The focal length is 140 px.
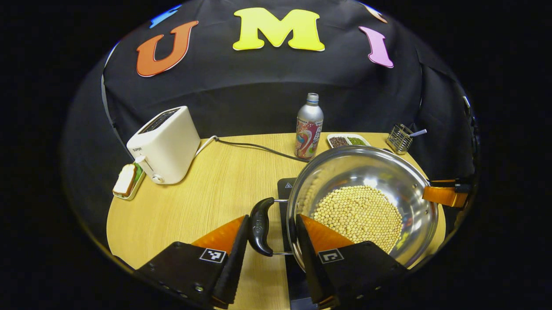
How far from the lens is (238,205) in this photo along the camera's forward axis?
25.6 centimetres

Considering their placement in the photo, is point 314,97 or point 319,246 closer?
point 319,246

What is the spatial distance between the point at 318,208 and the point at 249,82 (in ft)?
1.578

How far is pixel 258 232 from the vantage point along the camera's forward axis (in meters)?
0.116

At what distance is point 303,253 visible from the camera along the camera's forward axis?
0.279 feet

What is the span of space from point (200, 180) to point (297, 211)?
0.260 meters

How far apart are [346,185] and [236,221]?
0.193 m

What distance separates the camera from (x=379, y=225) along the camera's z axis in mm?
154

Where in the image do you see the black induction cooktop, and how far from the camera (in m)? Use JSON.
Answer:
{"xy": [285, 186], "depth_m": 0.277}

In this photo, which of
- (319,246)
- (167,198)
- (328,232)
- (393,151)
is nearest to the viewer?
(319,246)

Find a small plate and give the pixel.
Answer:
(134, 192)

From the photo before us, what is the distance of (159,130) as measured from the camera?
22.1 cm

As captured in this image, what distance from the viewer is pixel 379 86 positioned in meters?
0.434

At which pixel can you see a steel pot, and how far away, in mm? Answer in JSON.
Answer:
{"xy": [370, 169], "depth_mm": 215}

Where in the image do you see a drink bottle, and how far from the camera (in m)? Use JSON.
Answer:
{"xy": [309, 127], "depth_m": 0.296}

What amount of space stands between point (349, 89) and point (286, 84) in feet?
0.867

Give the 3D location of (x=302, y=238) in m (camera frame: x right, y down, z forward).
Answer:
(0.022, 0.081, 0.099)

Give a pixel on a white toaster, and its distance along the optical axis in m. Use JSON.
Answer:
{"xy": [163, 143], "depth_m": 0.232}

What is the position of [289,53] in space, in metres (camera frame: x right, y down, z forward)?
(0.046, -0.411, 0.375)

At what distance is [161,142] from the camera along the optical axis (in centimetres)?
22.6

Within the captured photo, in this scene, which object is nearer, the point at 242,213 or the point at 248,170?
the point at 242,213

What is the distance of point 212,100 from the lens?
1.466ft
